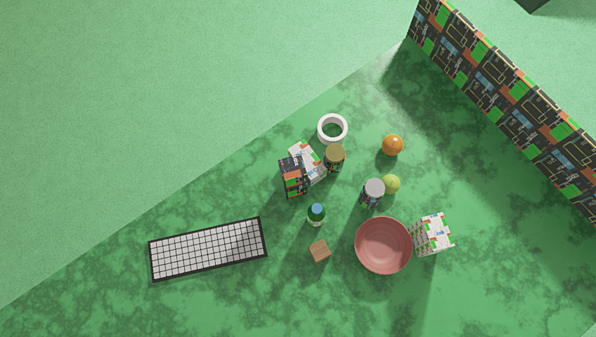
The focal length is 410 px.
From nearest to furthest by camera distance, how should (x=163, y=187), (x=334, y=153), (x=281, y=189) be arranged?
1. (x=334, y=153)
2. (x=281, y=189)
3. (x=163, y=187)

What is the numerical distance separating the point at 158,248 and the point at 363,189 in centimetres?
65.7

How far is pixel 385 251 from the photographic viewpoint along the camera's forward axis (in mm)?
1277

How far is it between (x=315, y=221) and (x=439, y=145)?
51.3 cm

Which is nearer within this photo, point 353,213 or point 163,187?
point 353,213

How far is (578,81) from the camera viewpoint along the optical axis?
2.378 meters

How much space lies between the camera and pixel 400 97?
144.6cm

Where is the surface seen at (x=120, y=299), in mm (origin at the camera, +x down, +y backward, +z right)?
(398, -1253, -539)

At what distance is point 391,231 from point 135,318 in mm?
817

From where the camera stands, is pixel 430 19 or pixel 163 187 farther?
pixel 163 187

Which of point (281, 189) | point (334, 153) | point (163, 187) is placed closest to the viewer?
point (334, 153)

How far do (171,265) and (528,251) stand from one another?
3.607ft

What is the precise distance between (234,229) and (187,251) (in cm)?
15.8

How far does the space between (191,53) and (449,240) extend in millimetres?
1947

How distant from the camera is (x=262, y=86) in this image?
95.01 inches

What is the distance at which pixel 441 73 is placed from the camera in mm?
1472

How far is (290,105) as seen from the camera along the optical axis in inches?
93.29

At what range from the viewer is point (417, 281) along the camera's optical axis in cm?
125.1

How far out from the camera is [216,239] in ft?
4.224

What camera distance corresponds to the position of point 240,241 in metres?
1.287

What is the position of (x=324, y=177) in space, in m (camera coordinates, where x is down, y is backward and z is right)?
(0.029, -1.358, 0.087)

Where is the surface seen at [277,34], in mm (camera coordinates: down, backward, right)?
(-823, -2523, -127)
